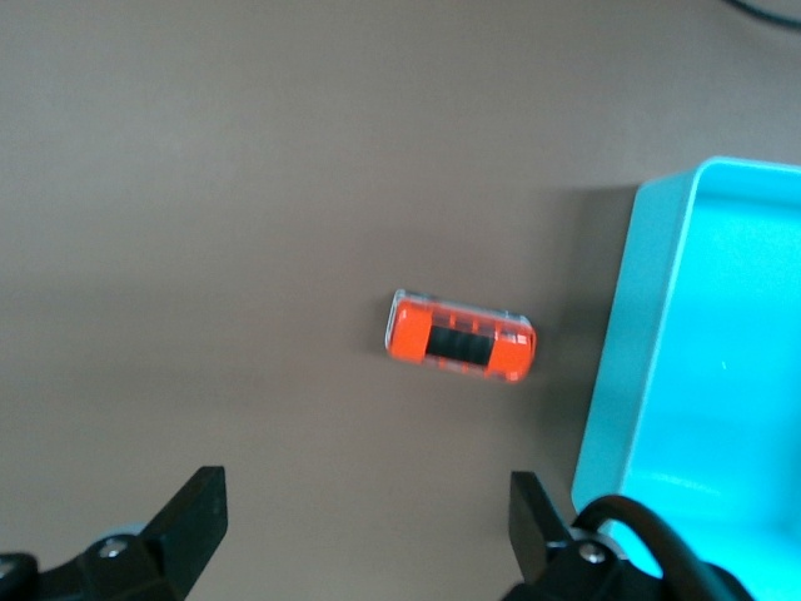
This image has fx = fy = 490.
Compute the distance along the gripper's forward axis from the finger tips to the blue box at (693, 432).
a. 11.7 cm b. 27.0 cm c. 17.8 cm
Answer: b.
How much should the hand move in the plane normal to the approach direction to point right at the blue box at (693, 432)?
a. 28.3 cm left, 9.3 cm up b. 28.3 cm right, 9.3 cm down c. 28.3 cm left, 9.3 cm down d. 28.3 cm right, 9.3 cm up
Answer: b.
